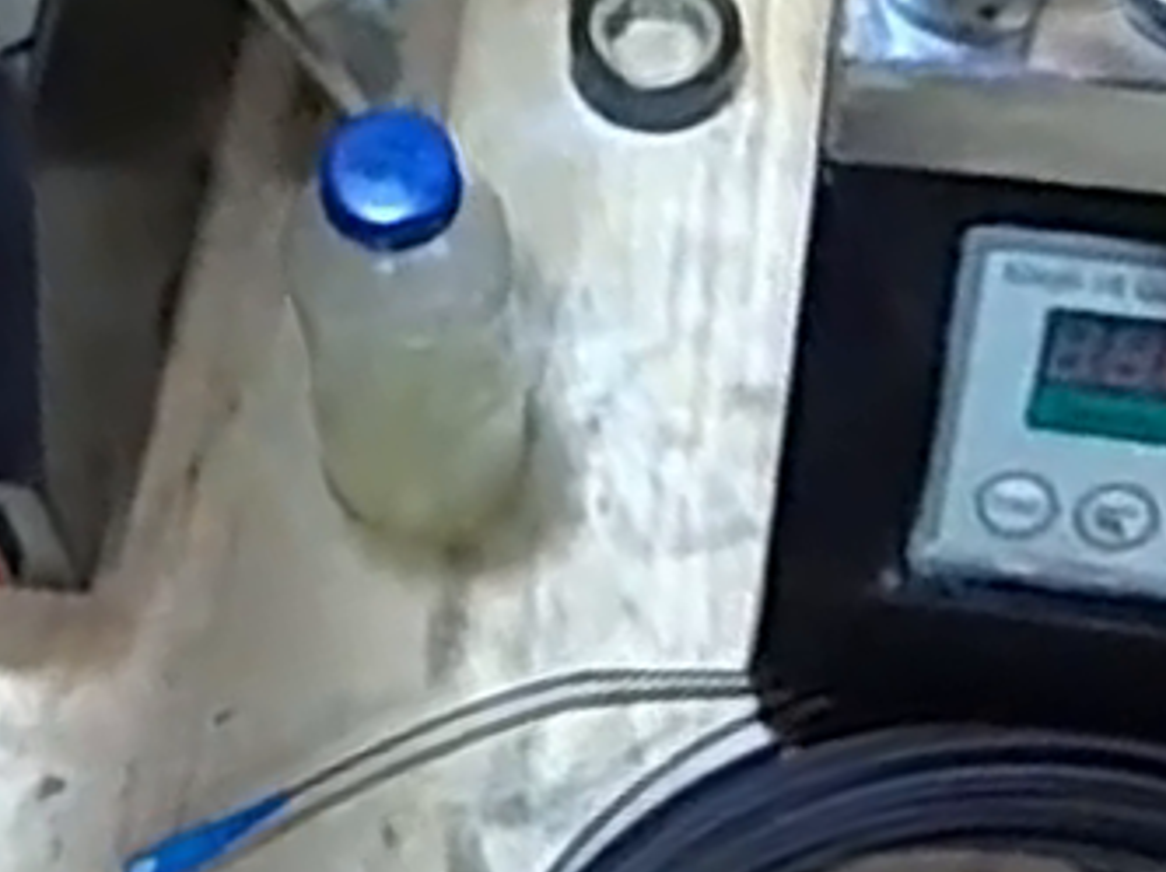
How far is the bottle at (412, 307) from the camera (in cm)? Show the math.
Edge pixels: (372, 112), (462, 557)
Actual size ≈ 11.8 cm
Size in the image = √((462 − 372)² + (557 − 112)²) = 454 px
Focal length ≈ 2480 px
Depth = focal length × actual size / size in the image = 2480 × 11.8 / 454 = 64.5 cm
